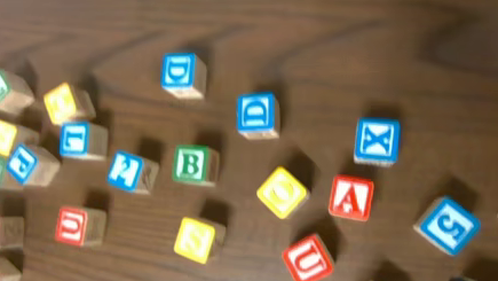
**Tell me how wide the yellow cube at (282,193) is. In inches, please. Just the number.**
1.3

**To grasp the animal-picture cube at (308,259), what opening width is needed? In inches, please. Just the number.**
1.3

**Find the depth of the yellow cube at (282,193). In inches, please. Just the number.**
11.5

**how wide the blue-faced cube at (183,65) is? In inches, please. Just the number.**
1.5

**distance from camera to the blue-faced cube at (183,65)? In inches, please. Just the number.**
12.6

